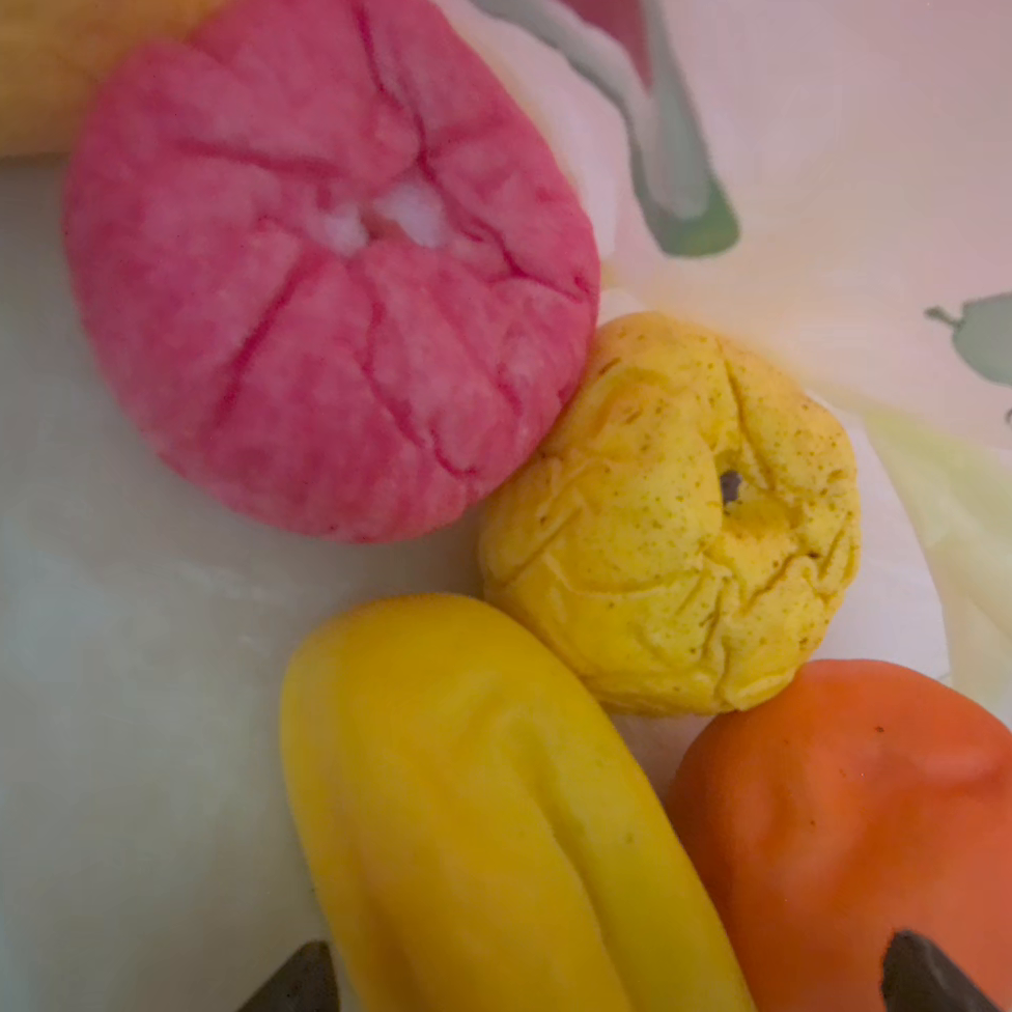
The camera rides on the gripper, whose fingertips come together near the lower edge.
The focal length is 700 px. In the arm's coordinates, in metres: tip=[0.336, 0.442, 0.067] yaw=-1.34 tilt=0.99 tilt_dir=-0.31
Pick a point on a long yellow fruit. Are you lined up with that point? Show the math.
Long yellow fruit: at (529, 937)
Going straight down, the gripper lands at: (609, 983)
Gap right in the picture ≈ -0.015 m
Gap up in the picture ≈ 0.006 m
Picture right, in the arm's axes = (cos(yaw), sin(yaw)) = (cos(-1.34), sin(-1.34)) = (0.229, -0.973)
Picture up, in the arm's axes = (-sin(yaw), cos(yaw)) = (0.973, 0.229)
Move = gap right · picture right + gap up · picture up = -0.015 · (0.229, -0.973) + 0.006 · (0.973, 0.229) = (0.002, 0.016) m
Target = tip + move = (0.336, 0.442) + (0.002, 0.016) = (0.338, 0.458) m
Distance to move = √(0.002² + 0.016²) = 0.016 m
Lined up (within 0.02 m)? 0.016 < 0.02, so yes
